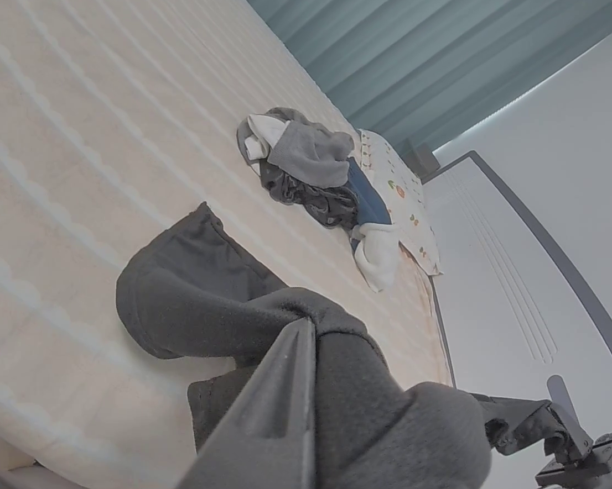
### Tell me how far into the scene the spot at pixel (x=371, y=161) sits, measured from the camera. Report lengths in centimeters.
108.7 cm

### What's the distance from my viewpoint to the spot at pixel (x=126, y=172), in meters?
0.291 m

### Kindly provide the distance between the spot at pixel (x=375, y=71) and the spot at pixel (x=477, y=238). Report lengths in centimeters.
111.3 cm

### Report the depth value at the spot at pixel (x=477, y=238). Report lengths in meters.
0.967 m

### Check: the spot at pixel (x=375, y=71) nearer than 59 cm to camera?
no

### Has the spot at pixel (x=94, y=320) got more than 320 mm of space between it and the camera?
no

